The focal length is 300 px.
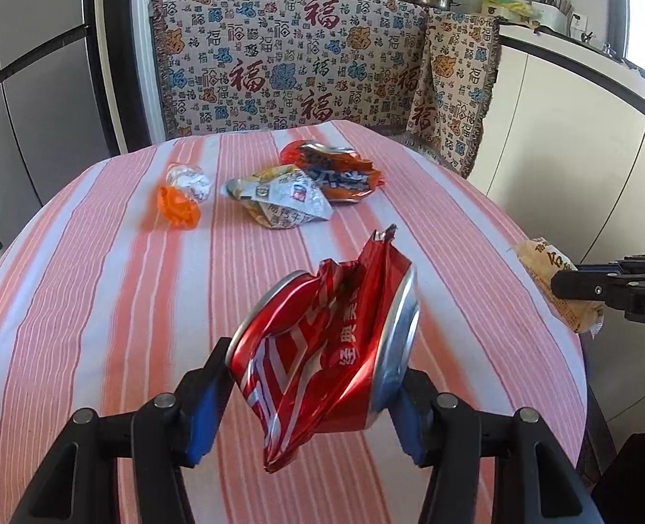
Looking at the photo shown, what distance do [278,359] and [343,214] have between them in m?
0.212

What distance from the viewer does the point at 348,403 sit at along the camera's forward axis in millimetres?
79

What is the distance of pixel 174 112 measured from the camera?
81.4 cm

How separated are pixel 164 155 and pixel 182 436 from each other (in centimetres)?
42.0

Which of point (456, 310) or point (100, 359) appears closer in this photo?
point (100, 359)

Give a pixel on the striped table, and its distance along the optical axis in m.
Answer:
(69, 292), 0.186 m

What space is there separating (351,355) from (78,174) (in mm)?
1207

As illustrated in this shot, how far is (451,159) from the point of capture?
3.201 ft

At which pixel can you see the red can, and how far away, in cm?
(324,355), 8.9 cm

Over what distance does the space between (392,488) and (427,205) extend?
0.904 feet

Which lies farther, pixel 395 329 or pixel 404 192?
pixel 404 192

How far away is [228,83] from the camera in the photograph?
0.804 meters

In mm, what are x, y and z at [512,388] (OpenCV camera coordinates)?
(137, 90, 164)

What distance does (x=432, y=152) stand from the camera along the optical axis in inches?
42.14

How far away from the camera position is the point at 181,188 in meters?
0.256

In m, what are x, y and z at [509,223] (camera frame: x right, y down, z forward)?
(0.231, -0.047, 0.305)

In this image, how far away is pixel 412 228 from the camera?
0.277m

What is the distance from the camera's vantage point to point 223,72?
0.772m
